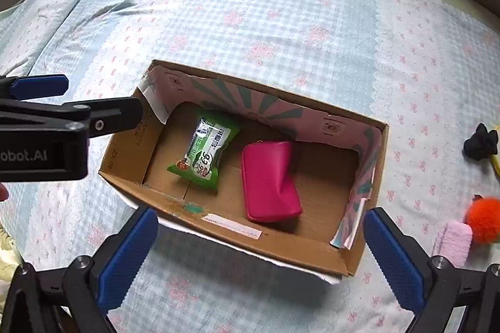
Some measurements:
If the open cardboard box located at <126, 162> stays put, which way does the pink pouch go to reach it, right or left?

Left

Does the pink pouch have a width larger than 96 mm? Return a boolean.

False

